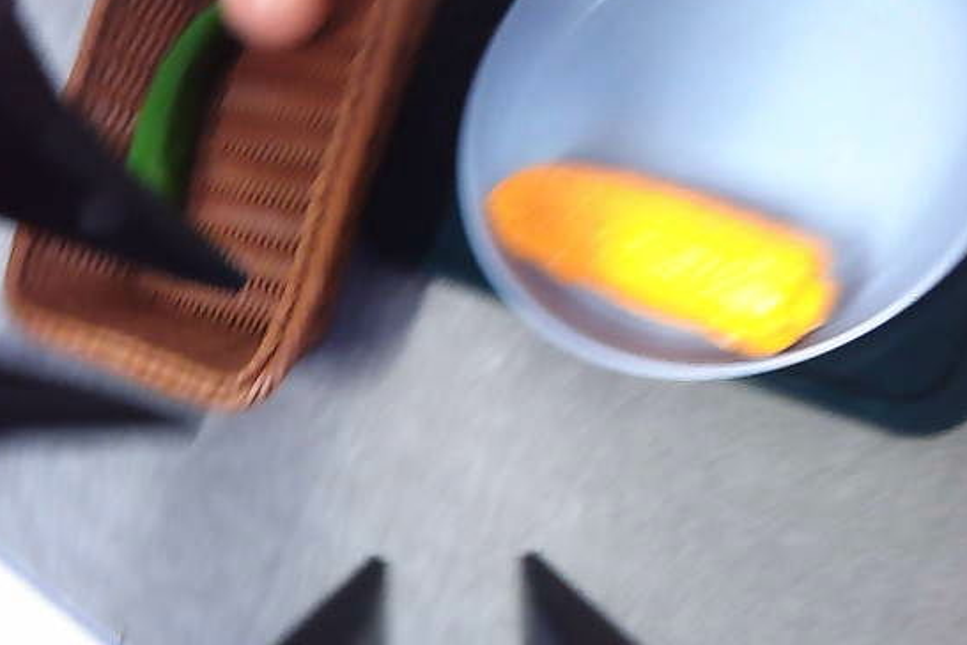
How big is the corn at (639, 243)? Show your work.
Physical size ≈ 13.2 cm
Edge pixels: (496, 189), (829, 314)
Size in pixels = √((829 − 496)² + (314 − 189)²) = 356 px
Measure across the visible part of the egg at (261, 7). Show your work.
Physical size ≈ 5.4 cm
Edge pixels: (222, 7), (330, 7)
Size in pixels = 330 − 222 = 108 px
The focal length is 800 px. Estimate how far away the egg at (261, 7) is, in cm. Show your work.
Distance from the camera = focal length × physical size ÷ size in pixels = 800 × 5.4 ÷ 108 = 40.0 cm
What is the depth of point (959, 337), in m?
0.27
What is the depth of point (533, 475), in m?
0.34
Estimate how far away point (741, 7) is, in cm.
31.8
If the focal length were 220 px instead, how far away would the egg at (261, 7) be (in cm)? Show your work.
Distance from the camera = focal length × physical size ÷ size in pixels = 220 × 5.4 ÷ 108 = 11.0 cm
